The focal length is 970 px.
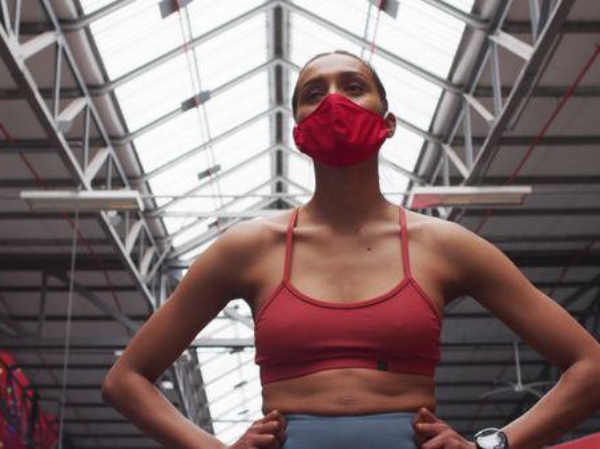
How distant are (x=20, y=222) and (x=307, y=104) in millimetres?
12200

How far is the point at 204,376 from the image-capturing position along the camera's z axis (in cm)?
1939

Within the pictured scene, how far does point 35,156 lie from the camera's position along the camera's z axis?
11.3 metres

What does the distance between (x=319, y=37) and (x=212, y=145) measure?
2.41m

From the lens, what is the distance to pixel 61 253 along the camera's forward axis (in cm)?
1428

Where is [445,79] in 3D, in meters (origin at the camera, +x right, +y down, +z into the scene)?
(1.59, -1.60, 10.73)

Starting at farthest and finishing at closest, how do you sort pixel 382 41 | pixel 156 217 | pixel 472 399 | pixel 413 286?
pixel 472 399 → pixel 156 217 → pixel 382 41 → pixel 413 286

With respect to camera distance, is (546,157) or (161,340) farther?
(546,157)

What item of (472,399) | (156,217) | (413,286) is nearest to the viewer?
(413,286)

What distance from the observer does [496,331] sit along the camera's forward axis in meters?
16.8

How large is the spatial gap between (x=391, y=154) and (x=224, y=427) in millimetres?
11481

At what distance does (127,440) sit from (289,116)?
12.9 m

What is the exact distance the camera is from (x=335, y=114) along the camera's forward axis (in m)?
1.48

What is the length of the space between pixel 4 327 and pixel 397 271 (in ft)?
51.9

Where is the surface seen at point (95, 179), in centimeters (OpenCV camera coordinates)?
(-267, -58, 1262)

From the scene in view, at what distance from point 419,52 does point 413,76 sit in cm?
55

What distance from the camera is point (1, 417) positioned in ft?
56.8

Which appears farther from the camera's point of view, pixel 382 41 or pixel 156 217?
pixel 156 217

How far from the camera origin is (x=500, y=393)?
19.9m

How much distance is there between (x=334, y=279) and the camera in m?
1.47

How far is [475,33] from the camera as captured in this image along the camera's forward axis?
387 inches

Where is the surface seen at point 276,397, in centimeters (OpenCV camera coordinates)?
(-3, 25, 142)

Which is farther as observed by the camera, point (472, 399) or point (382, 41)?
point (472, 399)
